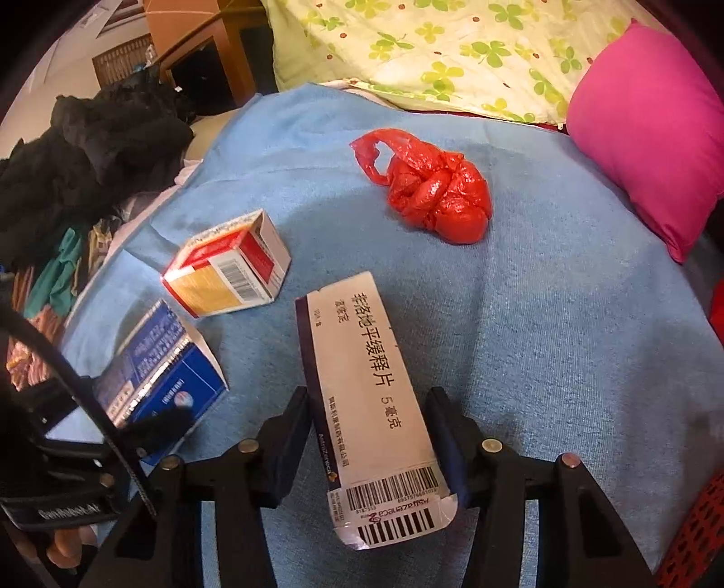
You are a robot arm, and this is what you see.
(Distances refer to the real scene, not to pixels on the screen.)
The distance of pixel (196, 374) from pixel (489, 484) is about 14.5 centimetres.
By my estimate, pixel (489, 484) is 6.1 centimetres from the camera.
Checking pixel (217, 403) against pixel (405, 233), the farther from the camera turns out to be pixel (405, 233).
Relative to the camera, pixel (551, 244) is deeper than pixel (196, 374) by 3.4 centimetres.
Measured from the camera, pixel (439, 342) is 13.7 centimetres away.
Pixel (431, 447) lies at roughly 8.5 centimetres from the camera.
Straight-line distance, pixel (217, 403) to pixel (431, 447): 12.3 centimetres.
